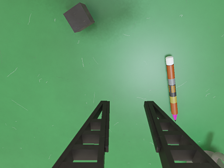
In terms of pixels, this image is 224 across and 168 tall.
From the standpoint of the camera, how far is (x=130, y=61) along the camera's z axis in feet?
0.83

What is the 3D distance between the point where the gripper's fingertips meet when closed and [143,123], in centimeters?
20.8

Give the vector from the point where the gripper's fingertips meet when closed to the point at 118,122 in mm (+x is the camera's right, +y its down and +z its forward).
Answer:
(2, 63, 196)

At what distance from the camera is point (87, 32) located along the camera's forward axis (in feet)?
0.79

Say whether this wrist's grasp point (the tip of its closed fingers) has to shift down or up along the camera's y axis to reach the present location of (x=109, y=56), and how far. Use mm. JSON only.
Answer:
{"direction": "up", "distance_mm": 59}

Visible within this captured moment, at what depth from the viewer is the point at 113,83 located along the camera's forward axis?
27.1cm

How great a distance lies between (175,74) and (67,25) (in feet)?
0.63

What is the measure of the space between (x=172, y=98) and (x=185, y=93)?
0.03 metres

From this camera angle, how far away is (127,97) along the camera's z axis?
279 mm

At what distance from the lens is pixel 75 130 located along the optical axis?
32.1 centimetres

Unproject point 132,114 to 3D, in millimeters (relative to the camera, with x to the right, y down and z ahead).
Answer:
(40, 60, 292)

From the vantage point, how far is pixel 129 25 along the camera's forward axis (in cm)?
23.1

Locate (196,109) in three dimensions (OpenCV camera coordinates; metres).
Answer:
(0.153, 0.047, 0.275)

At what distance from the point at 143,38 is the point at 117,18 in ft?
0.16

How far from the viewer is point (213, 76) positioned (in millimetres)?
249

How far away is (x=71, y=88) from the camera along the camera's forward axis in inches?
11.13

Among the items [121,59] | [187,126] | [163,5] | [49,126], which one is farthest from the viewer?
[49,126]

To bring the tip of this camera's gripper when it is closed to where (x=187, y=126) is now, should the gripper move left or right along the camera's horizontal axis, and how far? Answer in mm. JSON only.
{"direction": "right", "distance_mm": 135}

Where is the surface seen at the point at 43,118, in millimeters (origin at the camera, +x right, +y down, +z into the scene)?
(-143, 72, 317)

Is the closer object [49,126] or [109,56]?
[109,56]

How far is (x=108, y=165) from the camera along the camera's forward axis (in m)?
0.35

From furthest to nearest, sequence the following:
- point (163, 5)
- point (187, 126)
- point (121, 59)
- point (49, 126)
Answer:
point (49, 126), point (187, 126), point (121, 59), point (163, 5)

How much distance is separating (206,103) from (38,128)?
339mm

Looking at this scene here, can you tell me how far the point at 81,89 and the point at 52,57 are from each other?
7.6 centimetres

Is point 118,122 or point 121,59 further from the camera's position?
point 118,122

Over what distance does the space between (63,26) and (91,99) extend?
0.441 ft

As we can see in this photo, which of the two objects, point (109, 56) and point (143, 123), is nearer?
point (109, 56)
